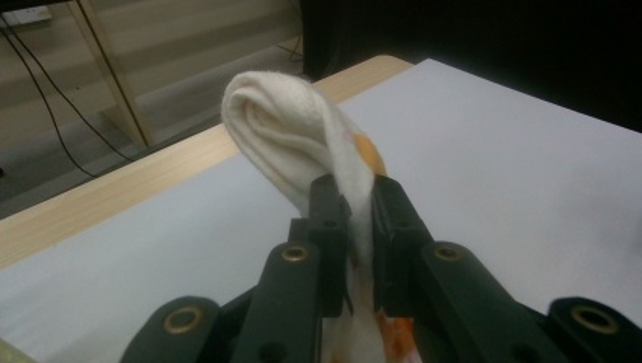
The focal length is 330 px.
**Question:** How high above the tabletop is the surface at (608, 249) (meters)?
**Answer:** Its height is 0.000 m.

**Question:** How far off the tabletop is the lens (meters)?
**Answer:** The camera is at 0.257 m.

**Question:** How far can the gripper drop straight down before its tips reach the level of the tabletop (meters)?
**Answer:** The tips are 0.172 m up.

